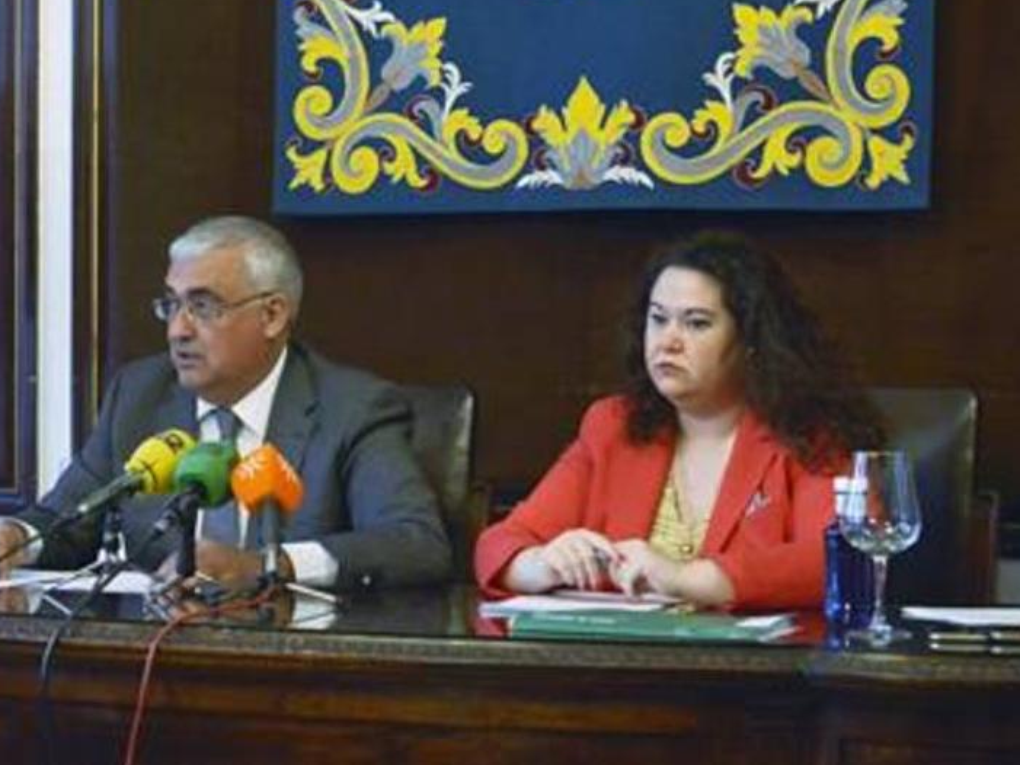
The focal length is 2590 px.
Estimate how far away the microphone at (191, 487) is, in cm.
312.5
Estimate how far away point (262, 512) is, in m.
3.191
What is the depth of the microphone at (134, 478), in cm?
313.3
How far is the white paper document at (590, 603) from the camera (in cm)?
323.0
